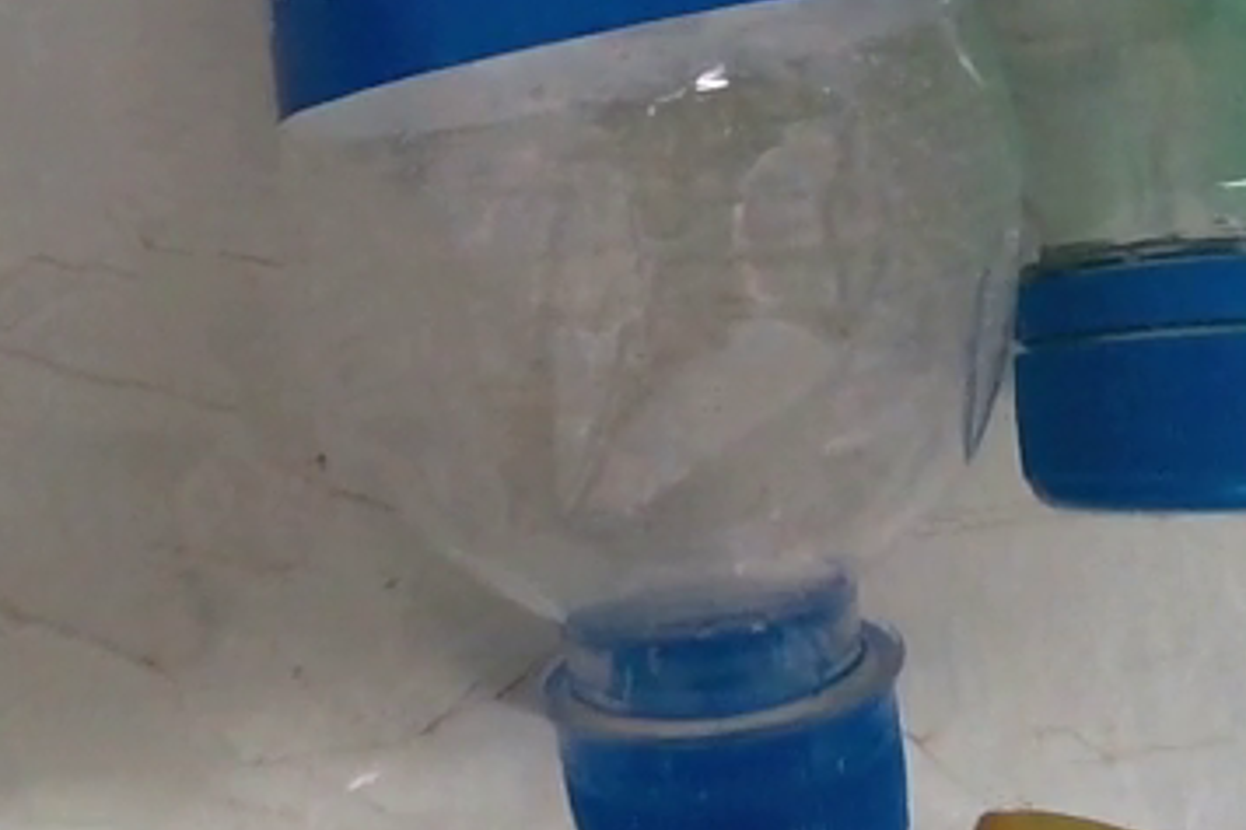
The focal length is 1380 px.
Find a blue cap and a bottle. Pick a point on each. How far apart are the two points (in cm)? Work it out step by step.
Blue cap: at (1205, 376), depth ≈ 11.5 cm
Bottle: at (652, 138), depth ≈ 9.3 cm
Offset in the image plane ≈ 5.2 cm
Depth offset = 11.5 - 9.3 = 2.2 cm
Distance = sqrt(offset in the image plane^2 + depth offset^2) = sqrt(5.2^2 + 2.2^2) = 5.6 cm
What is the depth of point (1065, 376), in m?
0.122
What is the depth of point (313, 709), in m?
0.140
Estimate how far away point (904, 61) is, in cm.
9.8
